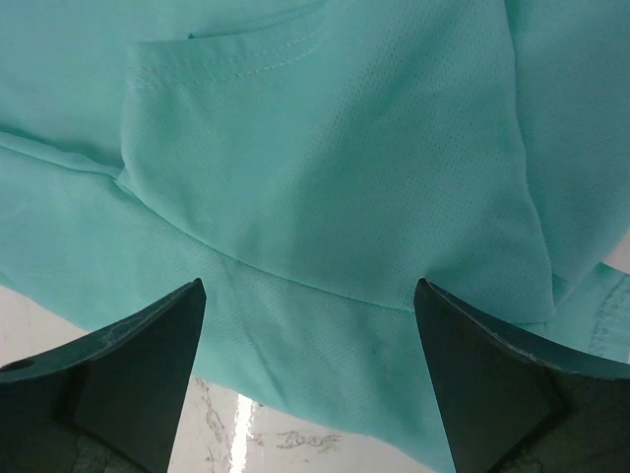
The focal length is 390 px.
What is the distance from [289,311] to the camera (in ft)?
0.555

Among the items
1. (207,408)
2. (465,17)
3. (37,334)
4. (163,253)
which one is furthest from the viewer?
(37,334)

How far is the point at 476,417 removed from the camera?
9.5 centimetres

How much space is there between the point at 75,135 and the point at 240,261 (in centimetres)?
11.5

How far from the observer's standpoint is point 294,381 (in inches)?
6.89

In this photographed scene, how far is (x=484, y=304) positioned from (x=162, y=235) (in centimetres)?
14.0

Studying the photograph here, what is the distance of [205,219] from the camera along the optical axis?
0.166 metres

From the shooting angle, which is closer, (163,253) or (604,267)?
(604,267)

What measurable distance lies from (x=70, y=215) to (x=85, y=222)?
0.012m

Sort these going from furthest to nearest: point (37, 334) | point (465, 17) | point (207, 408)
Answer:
point (37, 334)
point (207, 408)
point (465, 17)

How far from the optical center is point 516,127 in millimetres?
128

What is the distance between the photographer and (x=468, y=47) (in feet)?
0.401

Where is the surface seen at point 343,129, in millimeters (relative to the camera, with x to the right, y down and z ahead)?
(11, -39, 139)

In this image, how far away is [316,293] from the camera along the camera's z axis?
0.543 feet

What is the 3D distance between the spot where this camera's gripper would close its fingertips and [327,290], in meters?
0.017

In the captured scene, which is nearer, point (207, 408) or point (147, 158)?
point (147, 158)

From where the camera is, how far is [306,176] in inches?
5.83

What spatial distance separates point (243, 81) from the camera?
0.149 metres

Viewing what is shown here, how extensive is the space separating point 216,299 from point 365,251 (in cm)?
7.4

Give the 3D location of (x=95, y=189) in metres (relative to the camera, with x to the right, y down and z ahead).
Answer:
(-0.108, -0.024, 0.190)

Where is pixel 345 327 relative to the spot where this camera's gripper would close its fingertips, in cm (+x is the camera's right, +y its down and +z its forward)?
(1.6, 1.8, 1.6)

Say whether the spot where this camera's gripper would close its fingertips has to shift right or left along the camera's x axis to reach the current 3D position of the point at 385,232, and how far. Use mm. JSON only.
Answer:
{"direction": "right", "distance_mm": 30}

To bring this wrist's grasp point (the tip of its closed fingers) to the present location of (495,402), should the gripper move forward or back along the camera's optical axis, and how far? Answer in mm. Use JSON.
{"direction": "back", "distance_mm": 64}

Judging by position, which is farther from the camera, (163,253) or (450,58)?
(163,253)

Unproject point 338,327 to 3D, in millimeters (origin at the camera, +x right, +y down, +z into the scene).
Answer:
(11, 39, 165)

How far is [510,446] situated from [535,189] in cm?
9.0

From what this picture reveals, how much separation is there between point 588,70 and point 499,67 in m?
0.029
